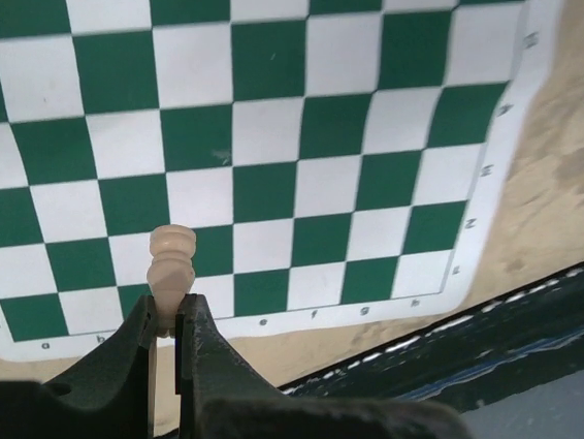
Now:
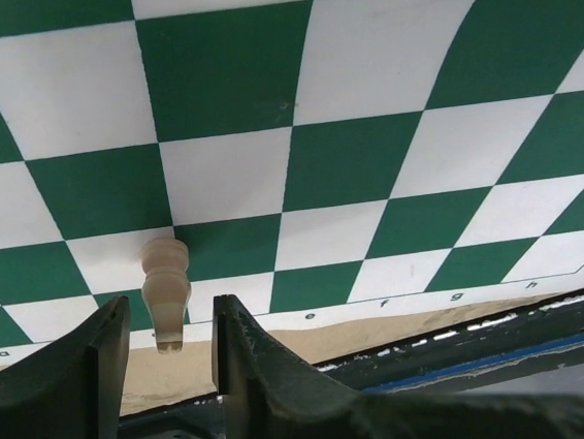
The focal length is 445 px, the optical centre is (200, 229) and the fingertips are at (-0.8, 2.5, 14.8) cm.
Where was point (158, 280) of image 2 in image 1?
[163, 267]
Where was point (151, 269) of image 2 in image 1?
[156, 253]
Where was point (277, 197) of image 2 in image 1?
[229, 212]
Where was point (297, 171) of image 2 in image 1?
[238, 195]
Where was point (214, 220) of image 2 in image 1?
[194, 227]
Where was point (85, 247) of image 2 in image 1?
[118, 243]
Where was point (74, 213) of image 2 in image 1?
[117, 216]
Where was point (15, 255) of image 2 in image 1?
[77, 247]
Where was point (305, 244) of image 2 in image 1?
[250, 251]
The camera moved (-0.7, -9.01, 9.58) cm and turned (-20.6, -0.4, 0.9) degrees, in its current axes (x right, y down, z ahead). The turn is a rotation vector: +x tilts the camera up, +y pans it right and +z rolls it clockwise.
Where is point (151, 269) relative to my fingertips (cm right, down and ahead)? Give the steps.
Same point in image 1: (156, 253)
Lens distortion: small
Without the rotation = (156, 253) rotated by (20.6, 0.4, -0.9) degrees = (156, 89)
Parallax in y = 89 - 269 = -180 px
Pixels from centre = 89 - 229 = -140 px
Depth = (focal length * move down - pixels from centre * move ahead) / parallax = (445 * (-9.01) - (-140) * 9.58) / (-180) = (-4009.45 - (-1341.2)) / (-180) = -2668.25 / (-180) = 14.8 cm
Right of the camera = (x - centre x) * depth / focal length = (151 - 200) * 14.8 / 445 = -1.6 cm
Down from the camera = (y - centre y) * depth / focal length = (269 - 229) * 14.8 / 445 = 1.3 cm
Offset = (right, down, depth) - fingertips = (-1.6, 1.3, 14.8) - (-0.8, 2.5, 14.8) = (-0.8, -1.2, 0.0) cm
Would closing now pinch that exact spot? maybe
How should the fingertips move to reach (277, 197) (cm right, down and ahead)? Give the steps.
Same point in image 1: (229, 212)
Lens distortion: small
Without the rotation = (229, 212) rotated by (20.6, 0.4, -0.9) degrees = (233, 41)
Parallax in y = 41 - 197 = -156 px
Pixels from centre = 41 - 229 = -188 px
Depth = (focal length * move down - pixels from centre * move ahead) / parallax = (445 * (-9.01) - (-188) * 9.58) / (-156) = (-4009.45 - (-1801.04)) / (-156) = -2208.41 / (-156) = 14.2 cm
Right of the camera = (x - centre x) * depth / focal length = (277 - 200) * 14.2 / 445 = 2.5 cm
Down from the camera = (y - centre y) * depth / focal length = (197 - 229) * 14.2 / 445 = -1.0 cm
Offset = (right, down, depth) - fingertips = (2.5, -1.0, 14.2) - (-0.8, 2.5, 14.8) = (3.3, -3.5, -0.6) cm
Would closing now pinch that exact spot? no
